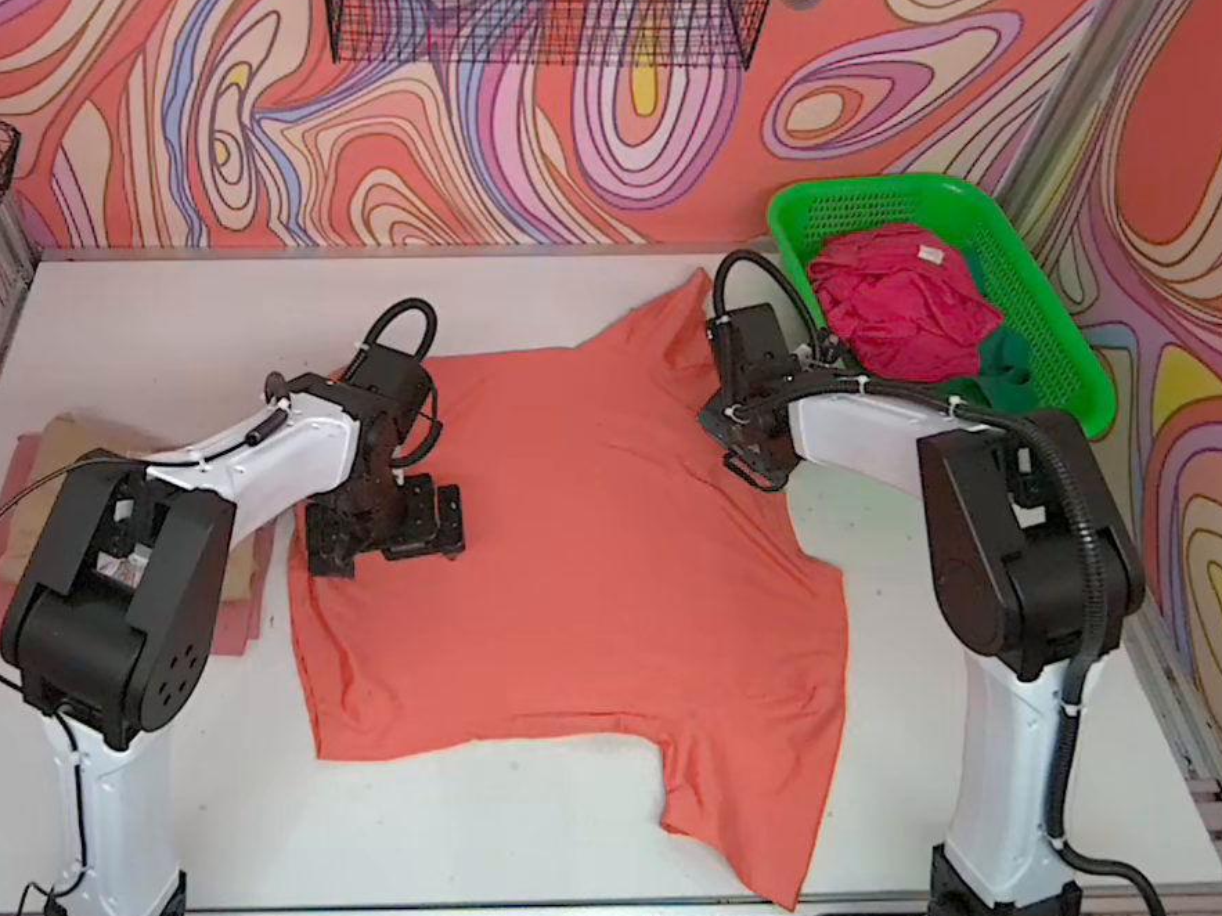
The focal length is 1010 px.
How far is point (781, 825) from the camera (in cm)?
81.7
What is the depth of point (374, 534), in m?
0.844
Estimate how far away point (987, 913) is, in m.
0.644
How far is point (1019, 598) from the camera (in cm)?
55.1
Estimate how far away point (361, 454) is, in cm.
73.6
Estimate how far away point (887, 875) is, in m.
0.802
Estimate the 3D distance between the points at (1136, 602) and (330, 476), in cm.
49.1
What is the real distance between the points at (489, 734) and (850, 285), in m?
0.614
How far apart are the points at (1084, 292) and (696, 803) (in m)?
0.721
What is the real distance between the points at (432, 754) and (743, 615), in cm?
31.1
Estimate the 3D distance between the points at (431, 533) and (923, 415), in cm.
40.5
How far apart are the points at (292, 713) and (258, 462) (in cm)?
36.1
